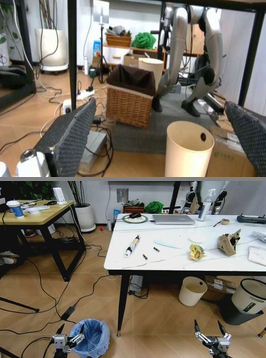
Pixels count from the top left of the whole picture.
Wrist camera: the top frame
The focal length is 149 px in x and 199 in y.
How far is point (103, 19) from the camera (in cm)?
201.7
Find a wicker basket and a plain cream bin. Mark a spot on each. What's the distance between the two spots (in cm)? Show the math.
Wicker basket: pixel (129, 101), depth: about 98.5 cm
Plain cream bin: pixel (188, 158), depth: about 64.1 cm
Difference across the image: about 34.1 cm
Depth difference = 98.5 - 64.1 = 34.4 cm
Total distance = sqrt(difference across the image^2 + depth difference^2) = sqrt(34.1^2 + 34.4^2) = 48.4 cm
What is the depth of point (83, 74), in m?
2.438
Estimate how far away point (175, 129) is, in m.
0.812
